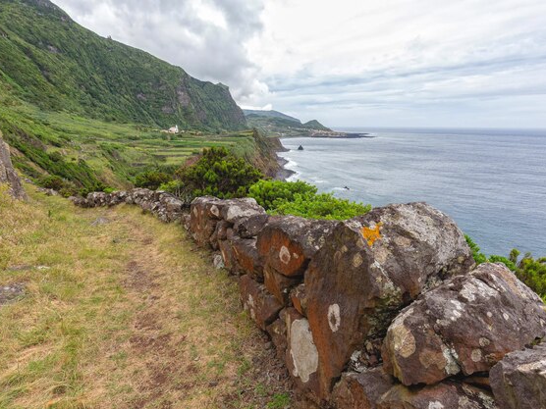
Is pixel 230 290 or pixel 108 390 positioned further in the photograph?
pixel 230 290

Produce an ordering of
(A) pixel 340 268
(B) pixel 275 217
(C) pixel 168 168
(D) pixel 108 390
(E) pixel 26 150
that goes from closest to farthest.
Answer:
(A) pixel 340 268, (D) pixel 108 390, (B) pixel 275 217, (E) pixel 26 150, (C) pixel 168 168

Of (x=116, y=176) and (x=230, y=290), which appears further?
(x=116, y=176)

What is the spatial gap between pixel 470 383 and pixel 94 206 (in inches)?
1046

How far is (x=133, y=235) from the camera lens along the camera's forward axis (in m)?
16.2

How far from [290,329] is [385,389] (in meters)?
2.61

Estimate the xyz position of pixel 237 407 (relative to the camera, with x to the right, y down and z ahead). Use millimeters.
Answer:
(-649, 3698, 5833)

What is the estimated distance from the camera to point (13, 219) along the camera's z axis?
45.9 ft

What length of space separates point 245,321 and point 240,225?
2850 millimetres

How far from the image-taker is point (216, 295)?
972 centimetres

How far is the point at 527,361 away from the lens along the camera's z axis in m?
2.97

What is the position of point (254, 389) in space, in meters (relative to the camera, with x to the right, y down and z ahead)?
(-0.35, 3.60, 6.21)

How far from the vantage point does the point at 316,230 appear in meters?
6.35

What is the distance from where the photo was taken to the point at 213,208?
12.1m

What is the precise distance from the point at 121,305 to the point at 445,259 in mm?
8498

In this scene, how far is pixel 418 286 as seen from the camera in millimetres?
4472

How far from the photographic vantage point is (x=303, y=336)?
18.9ft

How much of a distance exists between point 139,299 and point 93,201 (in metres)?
18.4

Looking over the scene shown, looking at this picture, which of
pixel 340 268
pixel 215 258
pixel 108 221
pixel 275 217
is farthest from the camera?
pixel 108 221

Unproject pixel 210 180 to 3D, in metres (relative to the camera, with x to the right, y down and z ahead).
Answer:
(-3.78, -1.42, 19.50)

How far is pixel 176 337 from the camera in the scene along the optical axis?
785 cm

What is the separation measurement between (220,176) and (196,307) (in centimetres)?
1155

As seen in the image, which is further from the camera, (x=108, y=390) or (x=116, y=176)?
(x=116, y=176)
